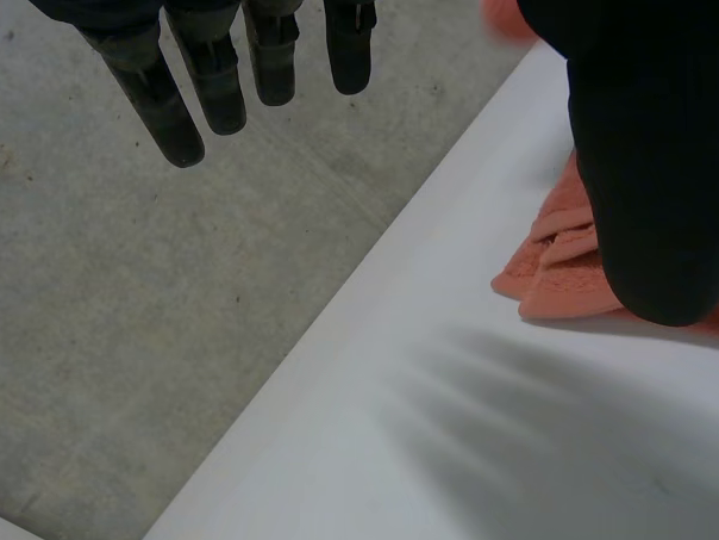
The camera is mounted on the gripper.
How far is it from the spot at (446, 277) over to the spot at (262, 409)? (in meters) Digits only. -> 0.300
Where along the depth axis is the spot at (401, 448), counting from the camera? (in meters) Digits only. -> 0.311
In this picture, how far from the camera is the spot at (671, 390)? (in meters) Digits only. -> 0.196
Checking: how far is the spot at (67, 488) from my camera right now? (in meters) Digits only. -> 0.570
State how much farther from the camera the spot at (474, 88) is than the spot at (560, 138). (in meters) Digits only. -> 0.291
